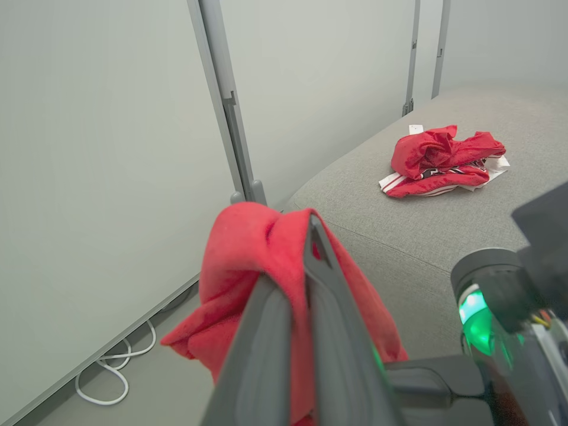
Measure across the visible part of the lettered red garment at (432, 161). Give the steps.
Actual size ≈ 18.2 cm
Endpoints: (395, 170), (503, 146)
Size in pixels = √((503 - 395)² + (170 - 146)²) = 111 px
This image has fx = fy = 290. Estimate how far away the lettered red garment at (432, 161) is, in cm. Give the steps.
Depth = focal length × actual size / size in pixels = 290 × 18.2 / 111 = 47.5 cm
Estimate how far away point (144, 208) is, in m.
0.61
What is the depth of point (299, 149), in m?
0.96
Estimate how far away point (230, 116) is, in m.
0.72
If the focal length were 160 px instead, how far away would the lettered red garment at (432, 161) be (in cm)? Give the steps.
Depth = focal length × actual size / size in pixels = 160 × 18.2 / 111 = 26.2 cm
